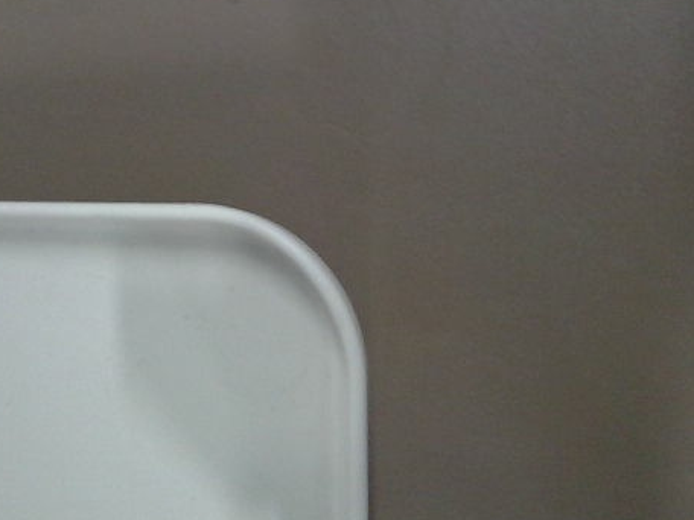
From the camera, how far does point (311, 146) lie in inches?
9.26

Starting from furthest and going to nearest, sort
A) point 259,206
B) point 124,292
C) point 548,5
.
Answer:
1. point 259,206
2. point 548,5
3. point 124,292

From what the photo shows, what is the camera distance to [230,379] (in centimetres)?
19.1

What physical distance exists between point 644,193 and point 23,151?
21.6 cm

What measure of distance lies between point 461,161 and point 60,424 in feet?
0.464

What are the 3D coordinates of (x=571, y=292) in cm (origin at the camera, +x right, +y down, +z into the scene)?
(7.0, 1.0, 22.6)

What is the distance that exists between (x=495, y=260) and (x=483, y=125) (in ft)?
0.142

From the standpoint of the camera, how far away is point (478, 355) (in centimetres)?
23.3

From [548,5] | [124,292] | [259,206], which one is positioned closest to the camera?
[124,292]

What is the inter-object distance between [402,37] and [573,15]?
52mm

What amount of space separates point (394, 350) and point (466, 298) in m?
0.029

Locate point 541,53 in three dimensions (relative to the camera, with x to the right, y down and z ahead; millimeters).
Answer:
(60, -64, 219)

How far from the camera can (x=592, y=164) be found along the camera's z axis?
220mm

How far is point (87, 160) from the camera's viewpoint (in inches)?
9.89

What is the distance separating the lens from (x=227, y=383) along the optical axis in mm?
191

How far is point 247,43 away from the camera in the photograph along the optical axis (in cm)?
23.5

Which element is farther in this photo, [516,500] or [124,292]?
[516,500]

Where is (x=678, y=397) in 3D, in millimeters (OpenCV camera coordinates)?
(100, 41, 224)

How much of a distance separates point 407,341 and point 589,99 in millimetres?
95

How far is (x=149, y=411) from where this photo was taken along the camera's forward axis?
0.181 m

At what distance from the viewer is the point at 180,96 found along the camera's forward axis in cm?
24.2

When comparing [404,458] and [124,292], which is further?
[404,458]
